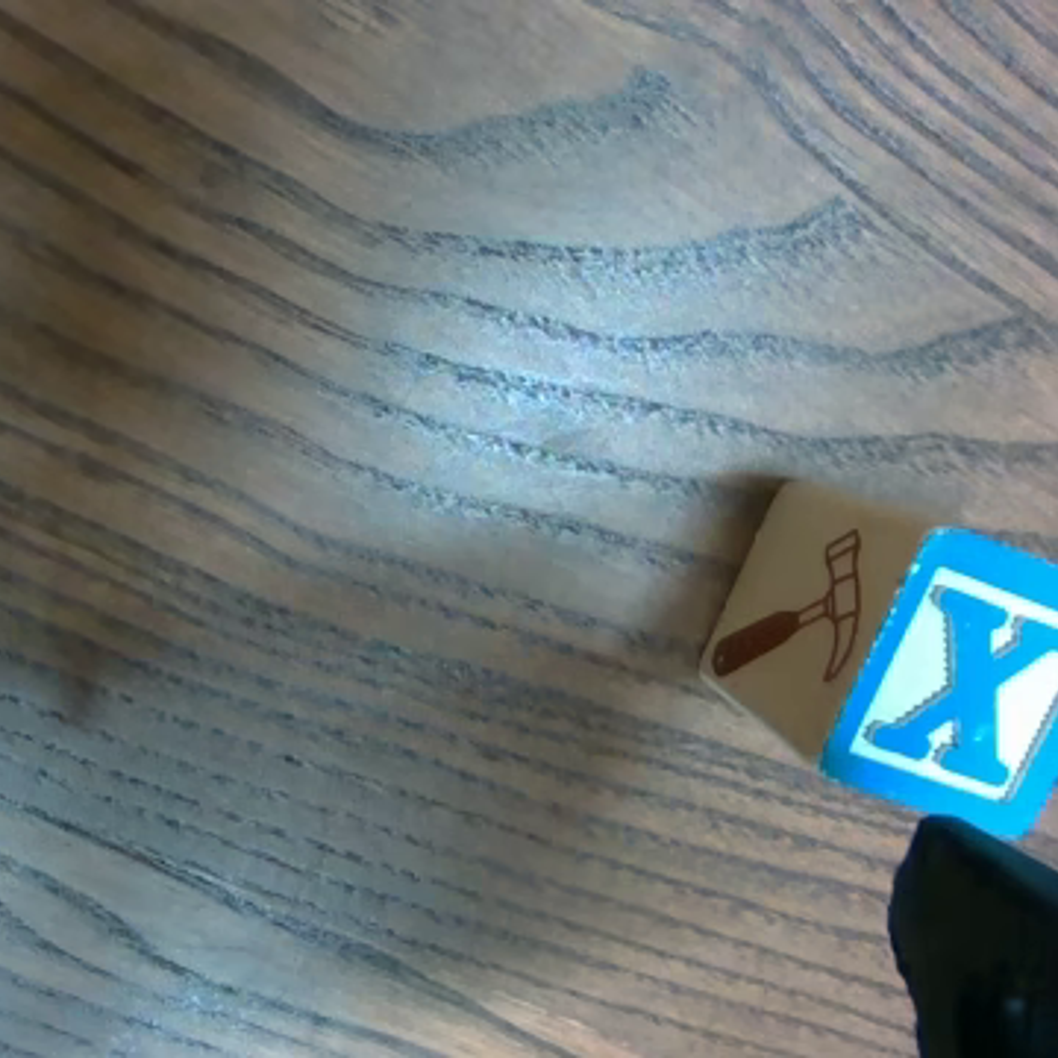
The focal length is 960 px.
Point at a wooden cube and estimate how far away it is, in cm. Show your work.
Position in the image: (912, 645)
Edges: (860, 785), (964, 533)
Apparent size = sqrt((964 - 860)^2 + (785 - 533)^2) = 273 px
Real size: about 3.0 cm
Depth = focal length * real size / apparent size = 960 * 3.0 / 273 = 10.5 cm
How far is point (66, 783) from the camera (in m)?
0.13
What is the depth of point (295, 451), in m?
0.12
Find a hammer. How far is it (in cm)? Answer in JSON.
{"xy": [756, 642], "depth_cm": 12.4}
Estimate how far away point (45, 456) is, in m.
0.12
